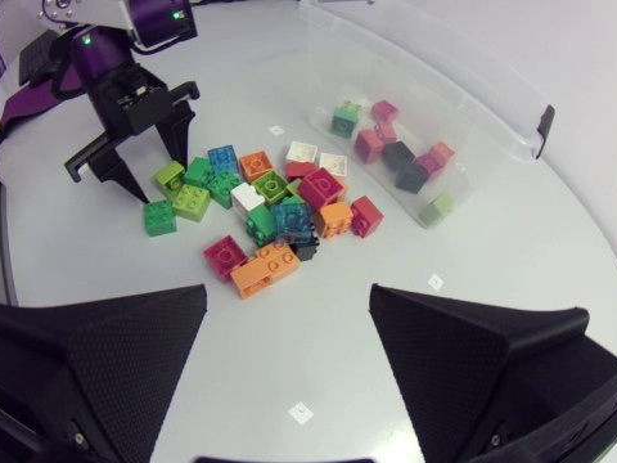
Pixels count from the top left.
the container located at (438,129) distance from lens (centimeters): 23
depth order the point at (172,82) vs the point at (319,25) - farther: point at (172,82)
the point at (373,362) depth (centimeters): 25
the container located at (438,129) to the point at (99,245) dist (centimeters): 37
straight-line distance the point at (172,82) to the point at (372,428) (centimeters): 57
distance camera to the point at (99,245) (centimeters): 27
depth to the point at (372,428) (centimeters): 22
